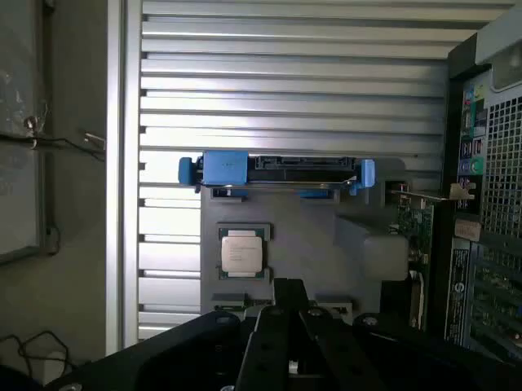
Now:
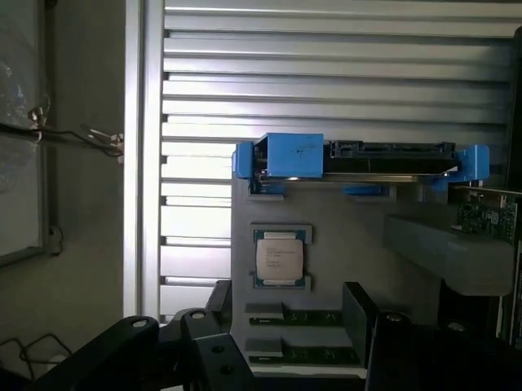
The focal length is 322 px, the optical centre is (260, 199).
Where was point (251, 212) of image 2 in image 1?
[217, 212]
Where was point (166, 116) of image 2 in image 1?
[144, 127]
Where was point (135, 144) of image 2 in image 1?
[116, 153]
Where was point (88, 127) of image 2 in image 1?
[84, 131]
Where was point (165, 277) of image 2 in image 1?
[143, 270]
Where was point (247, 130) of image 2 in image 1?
[214, 140]
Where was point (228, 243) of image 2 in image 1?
[198, 240]
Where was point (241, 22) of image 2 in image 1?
[208, 45]
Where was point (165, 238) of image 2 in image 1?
[143, 235]
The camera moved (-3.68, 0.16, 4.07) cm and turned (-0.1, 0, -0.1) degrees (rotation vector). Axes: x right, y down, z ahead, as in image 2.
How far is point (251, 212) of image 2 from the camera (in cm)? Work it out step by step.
In image 1: (217, 212)
Lens distortion: small
With the camera's turn undone = (217, 212) rotated by (0.1, 0, 0.1) degrees = (217, 211)
Shift in x = 217 - 251 = -34 px
Pixels from centre = 217 - 260 = -43 px
Depth = (focal length × move right - pixels from centre × move ahead) / shift = (322 × (-3.68) - (-43) × 4.07) / (-34) = (-1184.96 - (-175.01)) / (-34) = -1009.95 / (-34) = 29.7 cm
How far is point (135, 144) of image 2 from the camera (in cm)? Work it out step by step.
In image 1: (116, 153)
Lens distortion: small
With the camera's turn undone = (116, 153) rotated by (0.1, 0, 0.1) degrees = (116, 152)
Shift in x = 116 - 135 = -19 px
Pixels from centre = 116 - 260 = -144 px
Depth = (focal length × move right - pixels from centre × move ahead) / shift = (322 × (-3.68) - (-144) × 4.07) / (-19) = (-1184.96 - (-586.08)) / (-19) = -598.88 / (-19) = 31.5 cm
